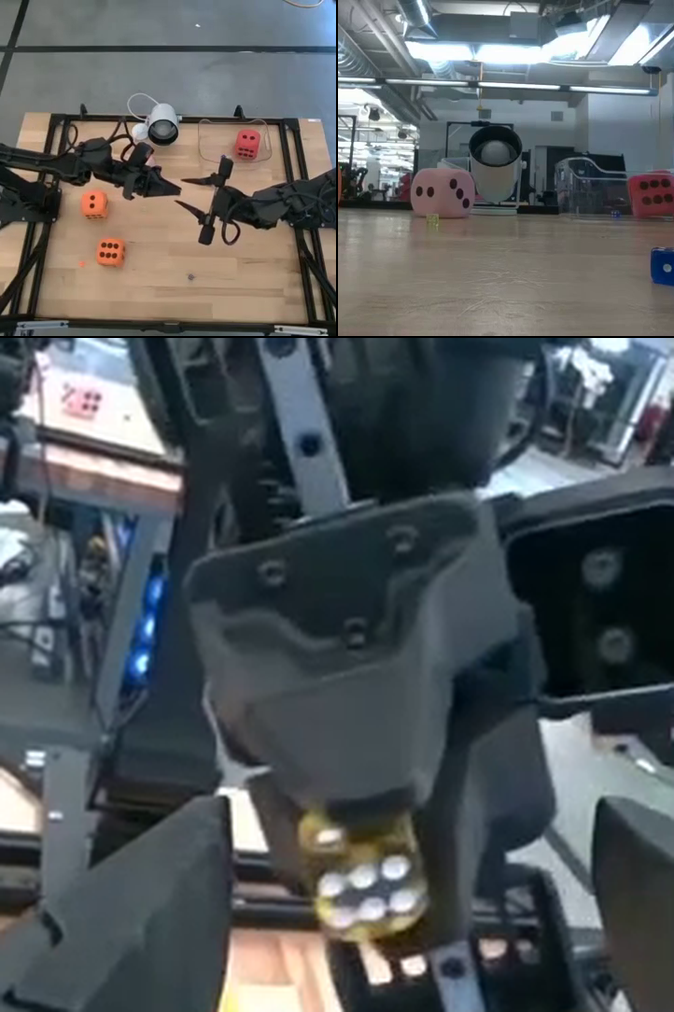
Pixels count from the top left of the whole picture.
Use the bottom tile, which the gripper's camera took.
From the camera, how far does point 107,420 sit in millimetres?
2010

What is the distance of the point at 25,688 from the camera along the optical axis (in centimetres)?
239.4

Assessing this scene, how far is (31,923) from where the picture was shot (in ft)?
0.233

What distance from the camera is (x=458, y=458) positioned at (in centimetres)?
20.8

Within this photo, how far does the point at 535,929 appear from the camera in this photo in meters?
0.218

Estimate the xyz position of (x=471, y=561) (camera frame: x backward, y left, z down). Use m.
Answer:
(-0.168, -0.026, -0.022)

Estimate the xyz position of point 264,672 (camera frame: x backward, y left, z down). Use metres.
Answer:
(-0.152, 0.013, 0.000)

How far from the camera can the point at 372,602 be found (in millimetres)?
169

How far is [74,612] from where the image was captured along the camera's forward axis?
2.711 metres

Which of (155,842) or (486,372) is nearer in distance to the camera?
(155,842)

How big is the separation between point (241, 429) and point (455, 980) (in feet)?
0.454

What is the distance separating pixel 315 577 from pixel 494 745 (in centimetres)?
4.8

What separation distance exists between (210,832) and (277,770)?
0.034 meters

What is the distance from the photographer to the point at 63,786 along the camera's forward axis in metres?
0.738

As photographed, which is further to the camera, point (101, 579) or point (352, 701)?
point (101, 579)

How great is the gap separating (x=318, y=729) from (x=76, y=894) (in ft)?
0.186

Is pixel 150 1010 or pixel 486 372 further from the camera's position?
pixel 486 372

